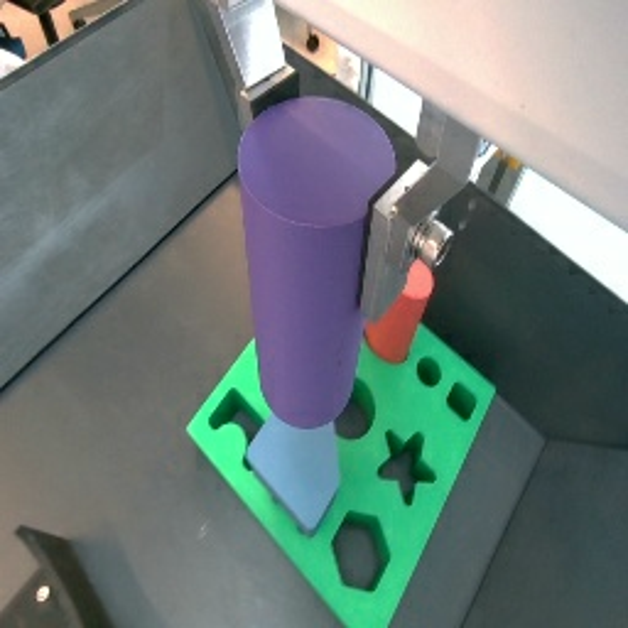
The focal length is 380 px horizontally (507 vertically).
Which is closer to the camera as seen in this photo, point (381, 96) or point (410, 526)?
point (410, 526)

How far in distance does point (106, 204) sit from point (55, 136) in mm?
81

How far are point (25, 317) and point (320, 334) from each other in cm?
45.9

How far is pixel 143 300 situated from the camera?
0.502 m

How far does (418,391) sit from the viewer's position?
40.2 cm

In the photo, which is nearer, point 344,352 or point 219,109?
point 344,352

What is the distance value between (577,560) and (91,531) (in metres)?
0.468

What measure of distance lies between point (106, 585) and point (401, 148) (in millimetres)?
454

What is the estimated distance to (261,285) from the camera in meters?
0.144

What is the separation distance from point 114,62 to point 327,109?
0.480m

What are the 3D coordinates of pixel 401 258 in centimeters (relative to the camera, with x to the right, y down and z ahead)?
(2.9, -1.3, 11.7)

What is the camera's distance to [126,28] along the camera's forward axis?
503mm

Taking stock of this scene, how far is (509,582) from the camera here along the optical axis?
359 millimetres

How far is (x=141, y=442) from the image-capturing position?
43.0cm

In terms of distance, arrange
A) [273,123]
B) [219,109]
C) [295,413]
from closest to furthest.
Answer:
[273,123] → [295,413] → [219,109]

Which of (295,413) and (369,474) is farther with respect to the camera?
(369,474)

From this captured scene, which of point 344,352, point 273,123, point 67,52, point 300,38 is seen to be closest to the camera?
point 273,123

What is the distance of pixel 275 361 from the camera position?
6.70 inches

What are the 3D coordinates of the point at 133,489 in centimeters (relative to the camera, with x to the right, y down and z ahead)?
(-18.7, 14.2, 41.1)

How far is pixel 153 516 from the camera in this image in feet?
1.316

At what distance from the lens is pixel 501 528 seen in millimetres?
397

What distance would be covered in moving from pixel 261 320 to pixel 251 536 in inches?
11.49

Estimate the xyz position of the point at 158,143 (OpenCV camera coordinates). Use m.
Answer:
(-0.206, -0.177, 0.527)
